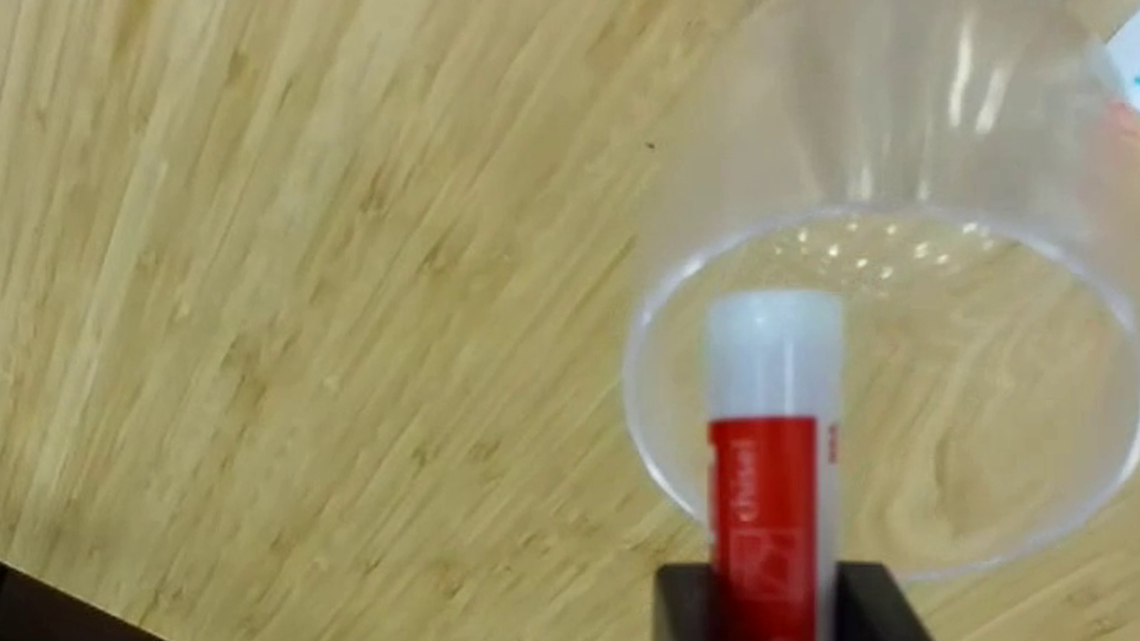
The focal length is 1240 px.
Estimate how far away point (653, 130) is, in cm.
31.9
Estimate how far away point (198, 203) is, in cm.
37.0
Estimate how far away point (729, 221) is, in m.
0.180
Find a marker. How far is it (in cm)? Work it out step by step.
Location: (771, 545)
Edges: (714, 547), (835, 547)
Size in pixels = 835 - 714 = 121 px
Real size ~ 1.6 cm
Distance = focal length * real size / size in pixels = 1240 * 1.6 / 121 = 16.4 cm
